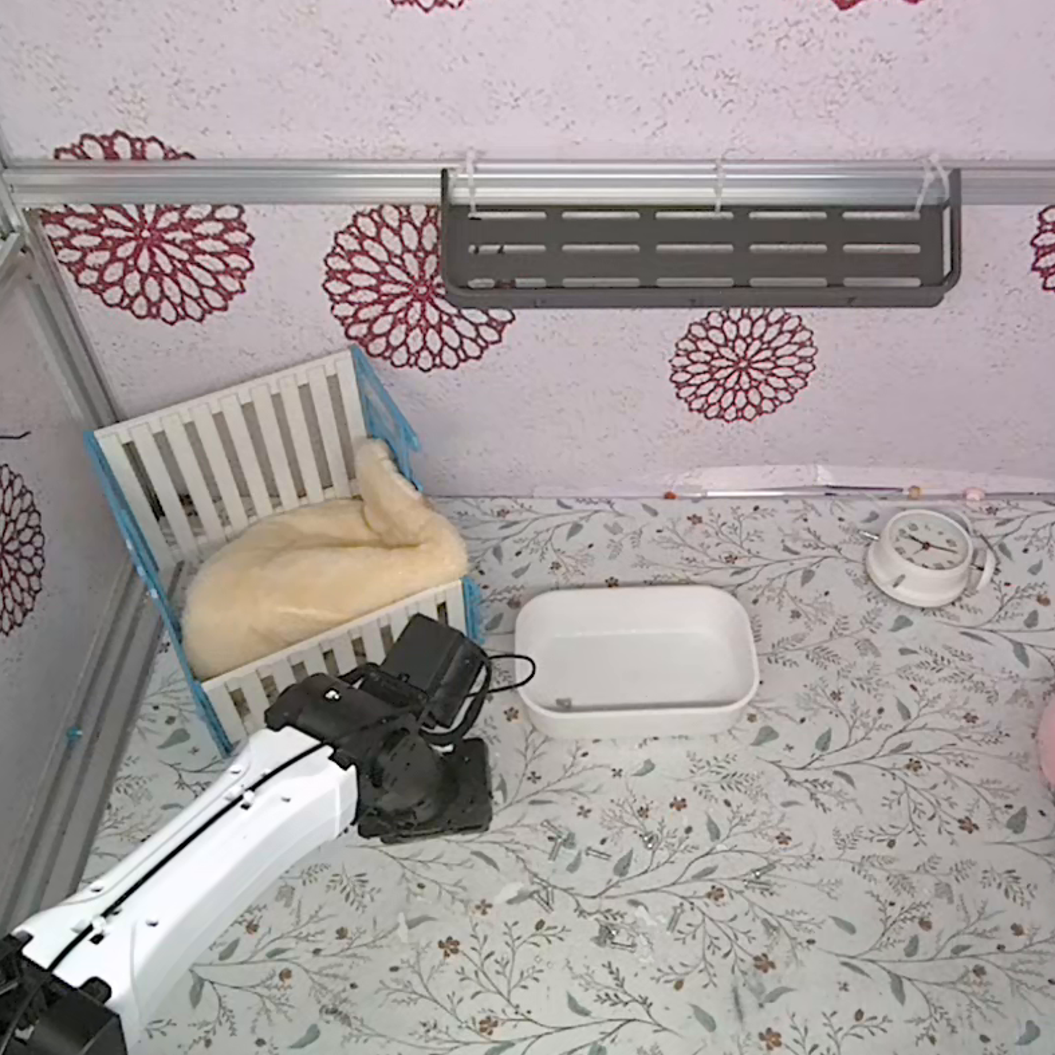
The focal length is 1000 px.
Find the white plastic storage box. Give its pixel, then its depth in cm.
(700, 646), 107.9 cm
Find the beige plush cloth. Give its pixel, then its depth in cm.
(275, 579), 103.5 cm
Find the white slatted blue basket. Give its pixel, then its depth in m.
(178, 480), 1.075 m
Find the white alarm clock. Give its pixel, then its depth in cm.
(922, 555), 113.3 cm
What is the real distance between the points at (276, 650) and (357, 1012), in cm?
34.7
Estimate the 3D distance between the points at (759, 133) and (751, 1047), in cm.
82.1
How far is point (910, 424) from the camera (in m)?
1.215
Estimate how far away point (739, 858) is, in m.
0.944
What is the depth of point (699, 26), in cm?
86.6
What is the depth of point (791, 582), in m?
1.162
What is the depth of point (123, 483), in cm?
103.2
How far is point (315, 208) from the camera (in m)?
0.993
